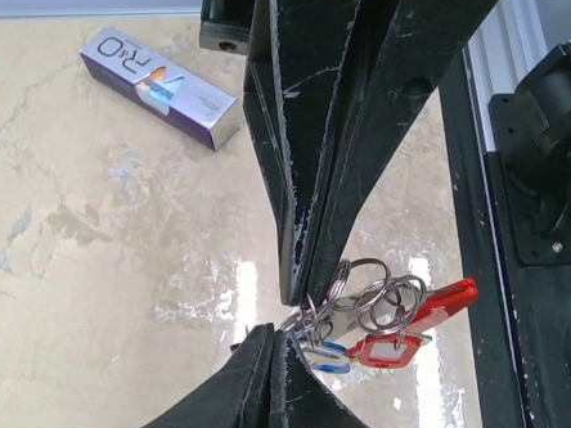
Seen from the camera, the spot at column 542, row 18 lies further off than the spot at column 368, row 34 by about 0.49 metres.
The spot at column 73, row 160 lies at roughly 0.55 metres from the camera.
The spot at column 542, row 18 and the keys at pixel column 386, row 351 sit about 0.58 metres from each other.
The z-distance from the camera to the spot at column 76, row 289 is 0.48 metres.
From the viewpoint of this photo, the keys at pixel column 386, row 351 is 0.19 metres away.
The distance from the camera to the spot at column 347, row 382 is 0.43 metres.
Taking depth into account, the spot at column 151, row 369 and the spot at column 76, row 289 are 0.11 metres apart.
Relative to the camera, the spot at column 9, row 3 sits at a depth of 0.71 metres.
